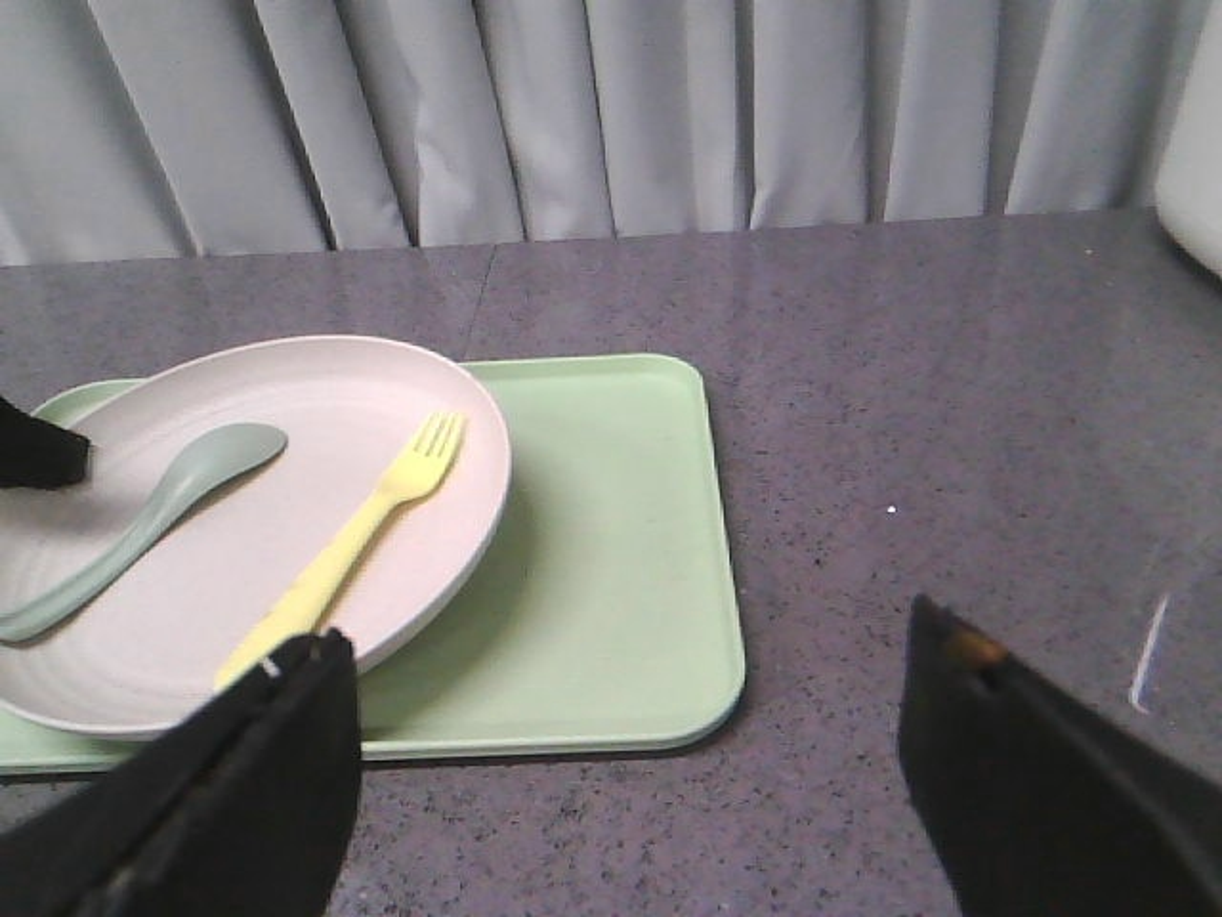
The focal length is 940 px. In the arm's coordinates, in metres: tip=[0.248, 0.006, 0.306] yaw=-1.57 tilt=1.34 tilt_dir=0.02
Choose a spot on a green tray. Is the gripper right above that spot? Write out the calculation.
Green tray: at (592, 639)
Where the gripper would land: below the picture
Error right in the picture ≈ -0.028 m
Error up in the picture ≈ 0.194 m
Picture right, in the arm's axes = (cos(yaw), sin(yaw)) = (cos(-1.57), sin(-1.57)) = (0.001, -1.000)
Picture up, in the arm's axes = (-sin(yaw), cos(yaw)) = (1.000, 0.001)
Move = error right * picture right + error up * picture up = -0.028 * (0.001, -1.000) + 0.194 * (1.000, 0.001) = (0.194, 0.028) m
New position = tip + move = (0.248, 0.006) + (0.194, 0.028) = (0.442, 0.034) m
Distance to move = sqrt(0.194^2 + 0.028^2) = 0.196 m
Lined up (within 0.02 m)? 0.196 >= 0.02, so no
